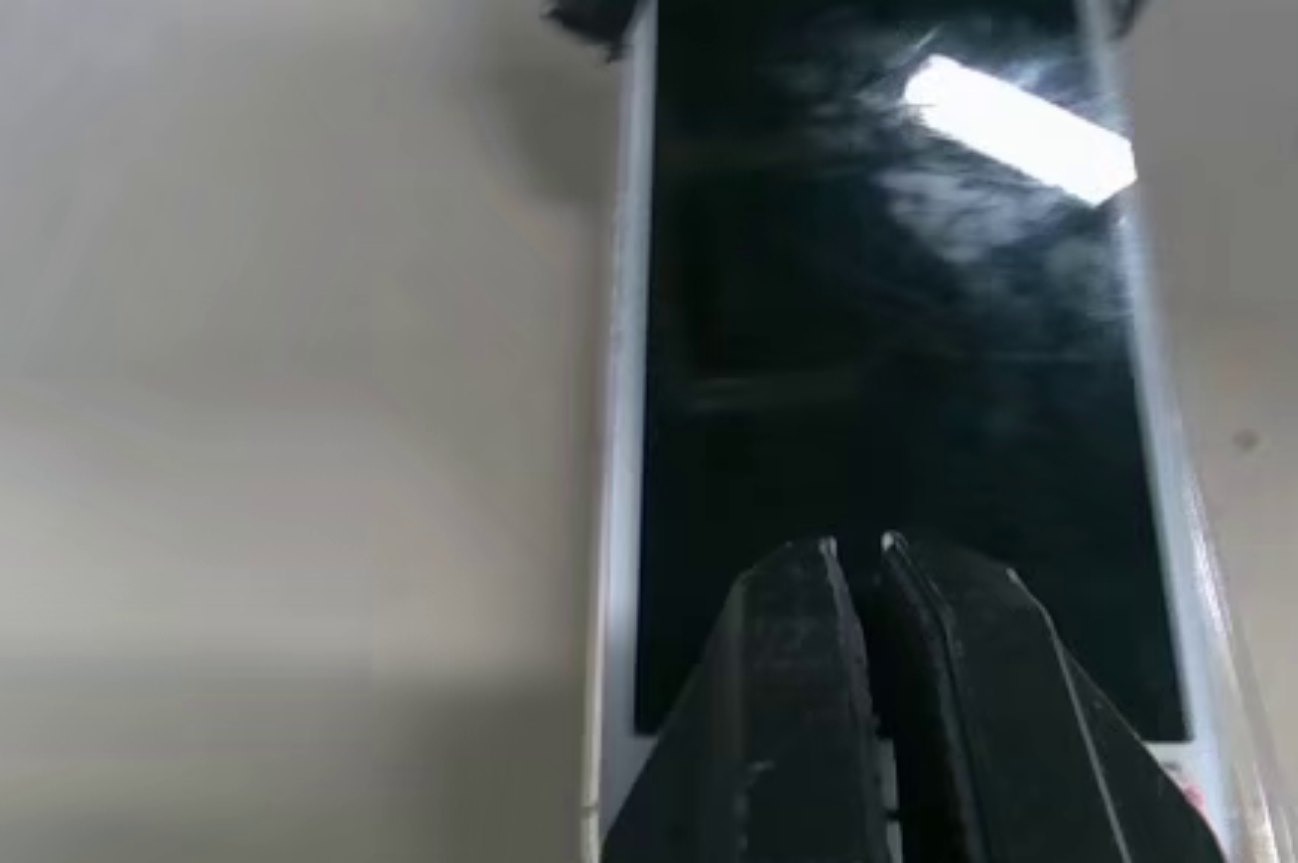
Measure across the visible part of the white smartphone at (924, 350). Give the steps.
Physical size ≈ 5.6 cm
Edge pixels: (609, 364), (1159, 340)
Size in pixels = √((1159 - 609)² + (364 - 340)²) = 551 px
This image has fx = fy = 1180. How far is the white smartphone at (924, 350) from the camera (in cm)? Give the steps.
Distance from the camera = focal length × physical size / size in pixels = 1180 × 5.6 / 551 = 12.0 cm
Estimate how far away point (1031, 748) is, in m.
0.065
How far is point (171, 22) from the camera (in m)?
0.166
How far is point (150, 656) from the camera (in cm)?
11.6
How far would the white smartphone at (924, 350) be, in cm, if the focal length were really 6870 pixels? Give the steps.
Distance from the camera = focal length × physical size / size in pixels = 6870 × 5.6 / 551 = 69.8 cm
